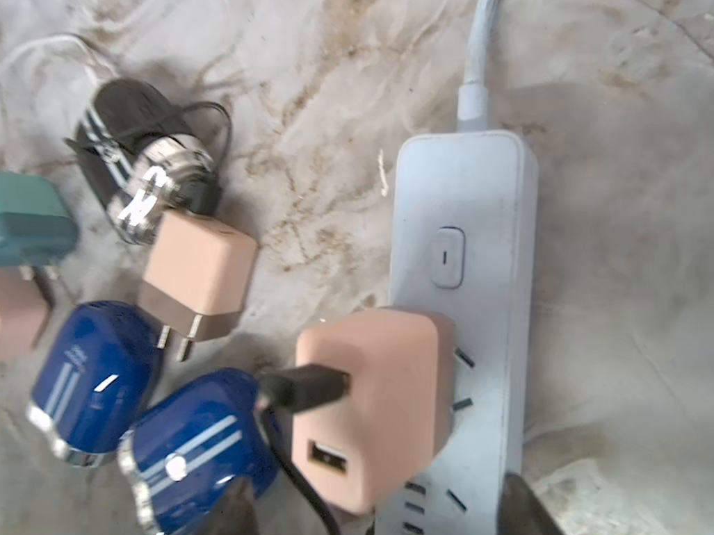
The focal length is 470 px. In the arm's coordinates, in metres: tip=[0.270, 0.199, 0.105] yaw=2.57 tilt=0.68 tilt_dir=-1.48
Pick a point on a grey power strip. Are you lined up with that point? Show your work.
Grey power strip: at (467, 178)
Where the gripper would land, going straight down: (429, 450)
Error right in the picture ≈ 0.003 m
Error up in the picture ≈ 0.070 m
Picture right, in the arm's axes = (cos(yaw), sin(yaw)) = (cos(2.57), sin(2.57)) = (-0.841, 0.541)
Picture up, in the arm's axes = (-sin(yaw), cos(yaw)) = (-0.541, -0.841)
Move = error right · picture right + error up · picture up = 0.003 · (-0.841, 0.541) + 0.070 · (-0.541, -0.841) = (-0.040, -0.057) m
New position = tip + move = (0.270, 0.199) + (-0.040, -0.057) = (0.230, 0.142) m
Length of the move = √((-0.040)² + (-0.057)²) = 0.070 m
Lined up (within 0.02 m)? 0.070 ≥ 0.02, so no
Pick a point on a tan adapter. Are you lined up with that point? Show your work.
Tan adapter: at (203, 257)
Where the gripper would land, going straight down: (429, 450)
Error right in the picture ≈ -0.111 m
Error up in the picture ≈ 0.047 m
Picture right, in the arm's axes = (cos(yaw), sin(yaw)) = (cos(2.57), sin(2.57)) = (-0.841, 0.541)
Picture up, in the arm's axes = (-sin(yaw), cos(yaw)) = (-0.541, -0.841)
Move = error right · picture right + error up · picture up = -0.111 · (-0.841, 0.541) + 0.047 · (-0.541, -0.841) = (0.068, -0.100) m
New position = tip + move = (0.270, 0.199) + (0.068, -0.100) = (0.338, 0.099) m
Length of the move = √(0.068² + (-0.100)²) = 0.121 m
Lined up (within 0.02 m)? 0.121 ≥ 0.02, so no
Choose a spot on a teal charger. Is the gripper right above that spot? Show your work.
Teal charger: at (13, 210)
Where the gripper would land, going straight down: (429, 450)
Error right in the picture ≈ -0.237 m
Error up in the picture ≈ 0.069 m
Picture right, in the arm's axes = (cos(yaw), sin(yaw)) = (cos(2.57), sin(2.57)) = (-0.841, 0.541)
Picture up, in the arm's axes = (-sin(yaw), cos(yaw)) = (-0.541, -0.841)
Move = error right · picture right + error up · picture up = -0.237 · (-0.841, 0.541) + 0.069 · (-0.541, -0.841) = (0.162, -0.186) m
New position = tip + move = (0.270, 0.199) + (0.162, -0.186) = (0.432, 0.013) m
Length of the move = √(0.162² + (-0.186)²) = 0.247 m
Lined up (within 0.02 m)? 0.247 ≥ 0.02, so no
